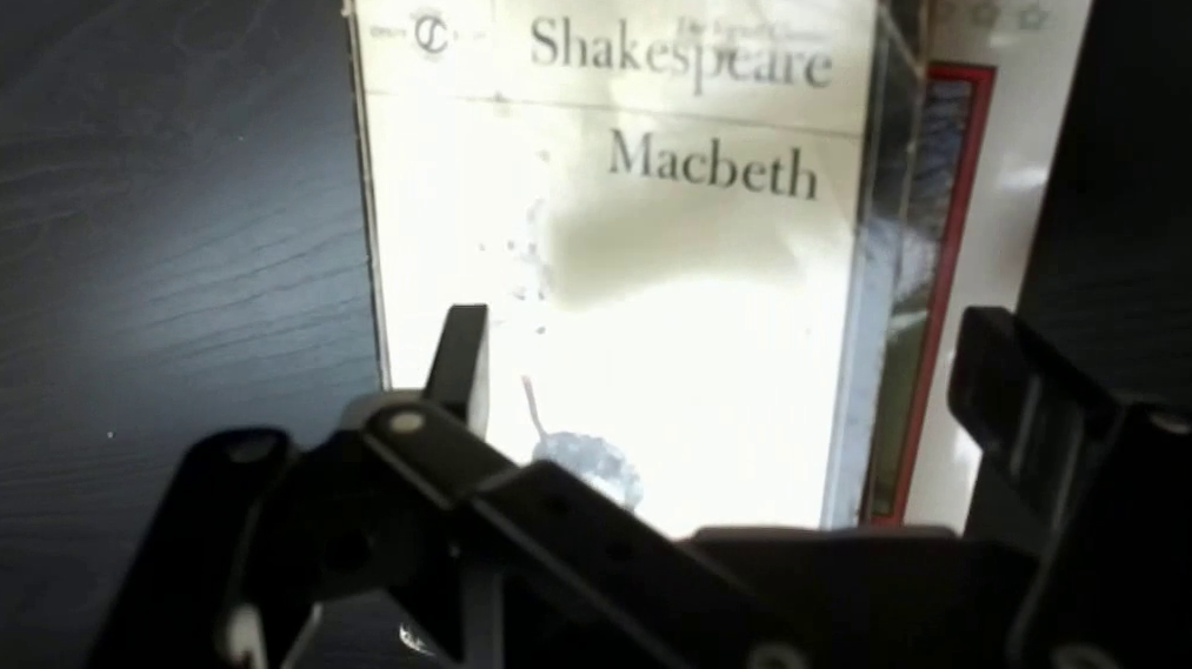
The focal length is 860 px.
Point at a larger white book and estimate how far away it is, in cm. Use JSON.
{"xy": [640, 91], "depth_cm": 15.5}
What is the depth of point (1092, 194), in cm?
17.4
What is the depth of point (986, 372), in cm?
14.9
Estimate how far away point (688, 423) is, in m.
0.174
